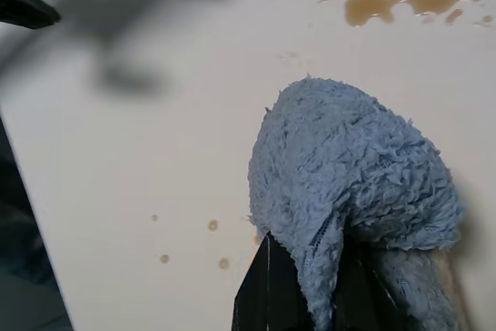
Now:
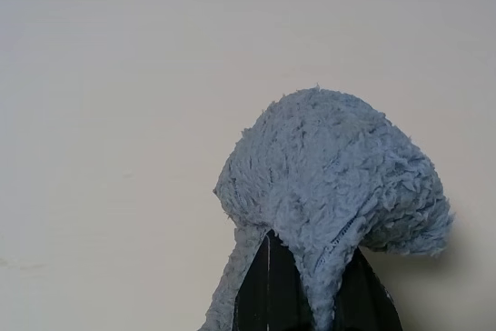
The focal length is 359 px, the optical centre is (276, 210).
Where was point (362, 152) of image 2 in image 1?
moved
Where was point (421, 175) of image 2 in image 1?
moved
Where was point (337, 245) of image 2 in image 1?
moved
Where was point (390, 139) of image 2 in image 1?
moved
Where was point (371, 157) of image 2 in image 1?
moved
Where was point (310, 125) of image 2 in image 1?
moved
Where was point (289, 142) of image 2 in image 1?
moved
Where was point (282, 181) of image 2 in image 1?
moved
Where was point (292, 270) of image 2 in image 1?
on the gripper
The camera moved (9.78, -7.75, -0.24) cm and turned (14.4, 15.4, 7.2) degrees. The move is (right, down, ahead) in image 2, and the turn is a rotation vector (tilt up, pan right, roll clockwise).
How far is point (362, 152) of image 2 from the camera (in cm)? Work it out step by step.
Match in image 1: it moved, so can't triangulate
Estimated depth ≈ 9.3 cm
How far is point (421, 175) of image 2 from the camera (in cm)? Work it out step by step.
Match in image 1: it moved, so can't triangulate
Estimated depth ≈ 9.7 cm
